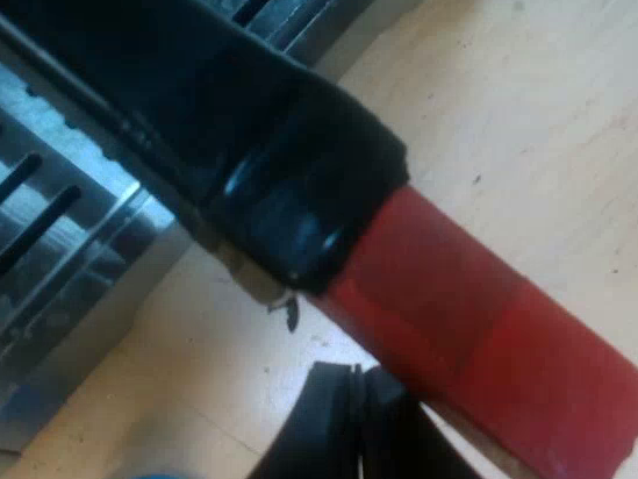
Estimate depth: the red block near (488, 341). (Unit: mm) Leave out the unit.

93

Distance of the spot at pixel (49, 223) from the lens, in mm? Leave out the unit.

224

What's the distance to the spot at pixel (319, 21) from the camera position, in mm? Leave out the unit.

253

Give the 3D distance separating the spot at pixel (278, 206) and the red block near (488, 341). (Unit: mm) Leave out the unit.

33

